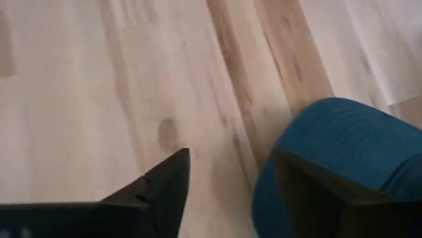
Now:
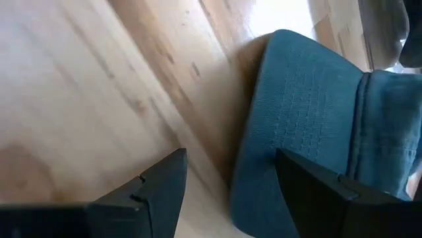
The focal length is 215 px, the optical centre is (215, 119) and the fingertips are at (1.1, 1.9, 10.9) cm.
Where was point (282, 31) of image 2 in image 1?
[337, 99]
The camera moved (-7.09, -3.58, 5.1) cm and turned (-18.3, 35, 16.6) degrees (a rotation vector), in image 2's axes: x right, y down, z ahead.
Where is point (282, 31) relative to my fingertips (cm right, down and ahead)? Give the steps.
In image 1: (337, 99)
Lens distortion: small
With the camera's turn undone = (337, 99) rotated by (18.3, -35, -16.6) degrees = (179, 16)
Parallax in x = 179 − 282 = -103 px
Pixels from centre = 179 − 215 = -36 px
Depth = (focal length × move right − pixels from centre × move ahead) / parallax = (215 × (-7.09) − (-36) × 5.1) / (-103) = (-1524.35 − (-183.6)) / (-103) = -1340.75 / (-103) = 13.0 cm
Right of the camera = (x − centre x) × depth / focal length = (282 − 215) × 13.0 / 215 = 4.1 cm
Down from the camera = (y − centre y) × depth / focal length = (31 − 119) × 13.0 / 215 = -5.3 cm
From the fingertips = (right, down, depth) − fingertips = (4.1, -5.3, 13.0) − (1.1, 1.9, 10.9) = (3.0, -7.2, 2.1) cm
Between the fingers? no
